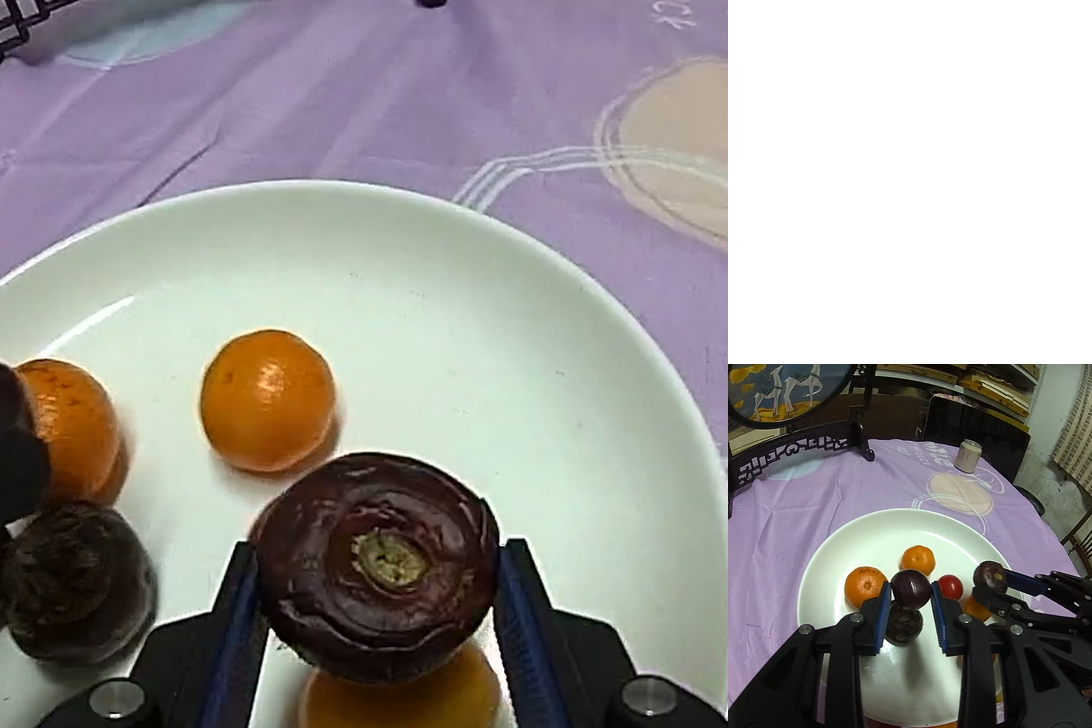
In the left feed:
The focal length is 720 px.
1. Judging by the image, how wide do you think the wrinkled dark purple fruit seen at [379, 601] is?
0.038 m
2. Need depth of the wrinkled dark purple fruit seen at [379, 601] from the camera.
0.106 m
